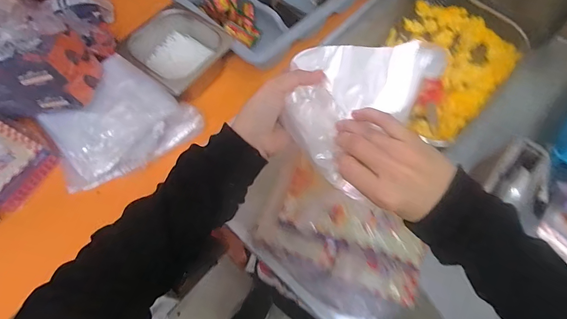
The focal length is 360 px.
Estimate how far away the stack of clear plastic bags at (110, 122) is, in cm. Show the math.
Edge pixels: (67, 187), (199, 112)
Actual size ≈ 28.7 cm
Size in pixels = sqrt((199 - 67)^2 + (187 - 112)^2) = 152 px
Distance = focal length * actual size / size in pixels = 360 * 28.7 / 152 = 68.0 cm
